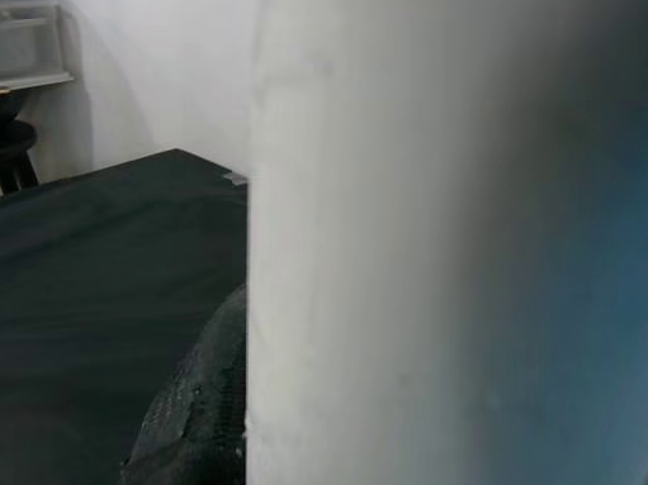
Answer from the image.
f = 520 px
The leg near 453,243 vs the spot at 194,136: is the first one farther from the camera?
No
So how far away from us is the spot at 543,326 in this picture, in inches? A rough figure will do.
Its depth is about 2 inches.
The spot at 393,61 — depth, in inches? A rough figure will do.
Somewhere near 2 inches.
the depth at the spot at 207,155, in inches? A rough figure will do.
Its depth is about 33 inches.
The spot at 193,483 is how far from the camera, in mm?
I'd say 62 millimeters.
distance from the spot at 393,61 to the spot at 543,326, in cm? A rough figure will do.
Estimated: 3 centimeters.
